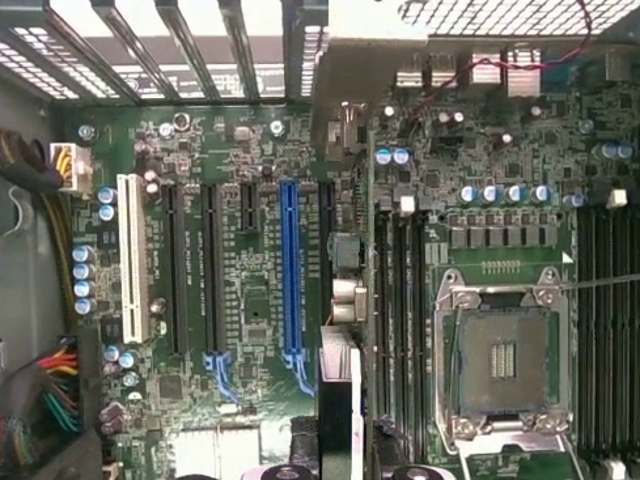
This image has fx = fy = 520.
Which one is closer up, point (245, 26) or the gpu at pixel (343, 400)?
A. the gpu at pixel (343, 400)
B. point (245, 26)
A
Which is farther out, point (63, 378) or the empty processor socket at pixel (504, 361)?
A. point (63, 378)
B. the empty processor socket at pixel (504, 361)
B
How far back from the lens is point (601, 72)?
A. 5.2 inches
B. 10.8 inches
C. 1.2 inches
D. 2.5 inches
B
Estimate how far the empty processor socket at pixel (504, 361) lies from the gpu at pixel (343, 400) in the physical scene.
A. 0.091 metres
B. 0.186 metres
B
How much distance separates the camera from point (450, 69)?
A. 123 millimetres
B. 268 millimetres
B
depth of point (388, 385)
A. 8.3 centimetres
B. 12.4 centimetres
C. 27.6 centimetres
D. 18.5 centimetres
C
